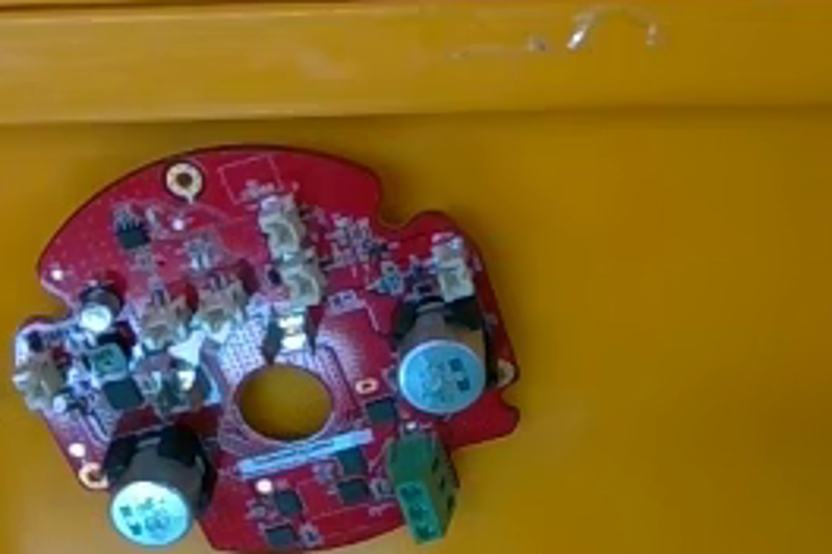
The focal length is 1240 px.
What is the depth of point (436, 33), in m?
0.161
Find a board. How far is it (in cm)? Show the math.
Location: (263, 363)
Edges: (14, 350), (512, 350)
Apparent span = 512 - 14 = 498 px
Actual span ~ 9.6 cm
Distance = focal length * actual span / apparent span = 1240 * 9.6 / 498 = 23.9 cm
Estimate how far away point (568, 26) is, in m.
0.160
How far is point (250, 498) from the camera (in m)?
0.252
